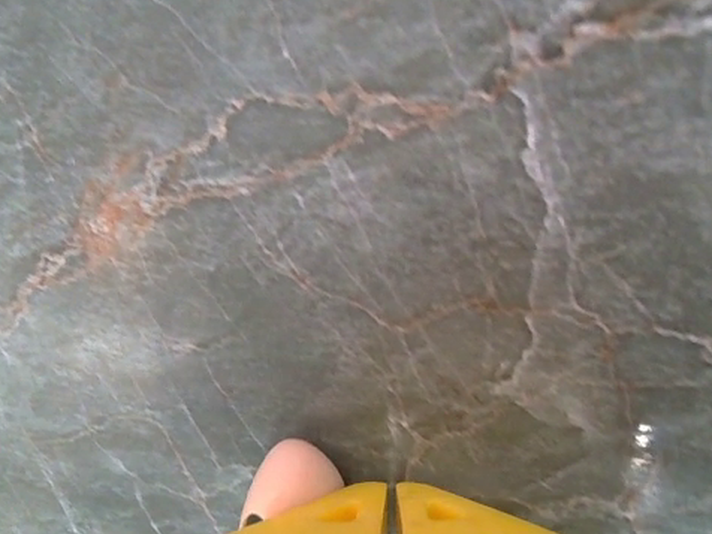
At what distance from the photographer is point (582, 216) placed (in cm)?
6.6

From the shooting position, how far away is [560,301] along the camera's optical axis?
0.232 feet

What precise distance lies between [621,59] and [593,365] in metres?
0.037

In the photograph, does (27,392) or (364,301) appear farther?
(27,392)

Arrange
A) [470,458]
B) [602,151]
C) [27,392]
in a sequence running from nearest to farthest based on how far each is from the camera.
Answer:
[602,151], [470,458], [27,392]

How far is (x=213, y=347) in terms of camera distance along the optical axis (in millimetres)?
92

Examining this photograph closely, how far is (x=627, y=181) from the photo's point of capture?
0.063 metres

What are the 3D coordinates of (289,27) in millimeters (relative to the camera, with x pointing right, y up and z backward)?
(-8, 28, -70)

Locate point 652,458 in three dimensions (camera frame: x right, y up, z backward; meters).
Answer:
(0.039, -0.025, -0.074)

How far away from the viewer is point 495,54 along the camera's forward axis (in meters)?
0.063

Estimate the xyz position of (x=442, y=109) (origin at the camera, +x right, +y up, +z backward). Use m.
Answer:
(0.010, 0.018, -0.067)

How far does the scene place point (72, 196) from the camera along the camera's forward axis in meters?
0.090

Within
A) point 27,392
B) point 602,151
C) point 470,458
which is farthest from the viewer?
point 27,392

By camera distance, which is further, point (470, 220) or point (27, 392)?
point (27, 392)

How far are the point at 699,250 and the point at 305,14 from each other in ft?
0.172

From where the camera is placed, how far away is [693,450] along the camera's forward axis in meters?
0.072

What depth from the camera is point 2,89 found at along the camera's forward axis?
0.285ft

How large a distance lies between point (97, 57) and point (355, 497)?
0.069 meters

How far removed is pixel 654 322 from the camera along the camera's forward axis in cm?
6.8

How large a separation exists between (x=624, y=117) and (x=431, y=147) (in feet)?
0.070

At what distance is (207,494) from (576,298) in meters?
0.074

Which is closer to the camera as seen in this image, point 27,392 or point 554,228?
point 554,228
